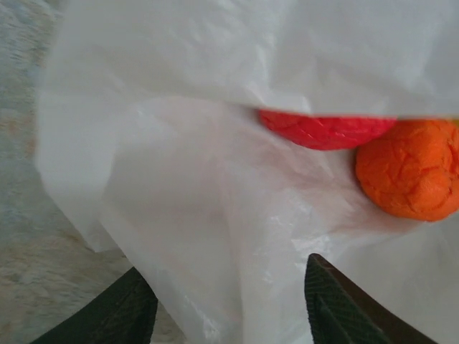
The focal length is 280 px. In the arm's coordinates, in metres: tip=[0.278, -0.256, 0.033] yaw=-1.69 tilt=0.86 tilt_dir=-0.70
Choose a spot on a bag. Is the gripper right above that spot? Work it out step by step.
Bag: at (156, 159)
Where the gripper would land: (198, 263)
Error right in the picture ~ -0.020 m
Error up in the picture ~ 0.042 m
Picture right, in the arm's axes = (cos(yaw), sin(yaw)) = (cos(-1.69), sin(-1.69)) = (-0.119, -0.993)
Picture up, in the arm's axes = (-sin(yaw), cos(yaw)) = (0.993, -0.119)
Move = error right * picture right + error up * picture up = -0.020 * (-0.119, -0.993) + 0.042 * (0.993, -0.119) = (0.044, 0.015) m
Target = tip + move = (0.278, -0.256) + (0.044, 0.015) = (0.322, -0.241) m
Length of the move = sqrt(0.044**2 + 0.015**2) = 0.046 m
Lined up (within 0.02 m)? 0.046 >= 0.02, so no
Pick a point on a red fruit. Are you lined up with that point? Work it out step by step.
Red fruit: at (325, 132)
Where the gripper would land: (198, 263)
Error right in the picture ~ 0.046 m
Error up in the picture ~ 0.056 m
Picture right, in the arm's axes = (cos(yaw), sin(yaw)) = (cos(-1.69), sin(-1.69)) = (-0.119, -0.993)
Picture up, in the arm's axes = (-sin(yaw), cos(yaw)) = (0.993, -0.119)
Move = error right * picture right + error up * picture up = 0.046 * (-0.119, -0.993) + 0.056 * (0.993, -0.119) = (0.050, -0.052) m
Target = tip + move = (0.278, -0.256) + (0.050, -0.052) = (0.328, -0.308) m
Length of the move = sqrt(0.050**2 + (-0.052)**2) = 0.072 m
Lined up (within 0.02 m)? 0.072 >= 0.02, so no
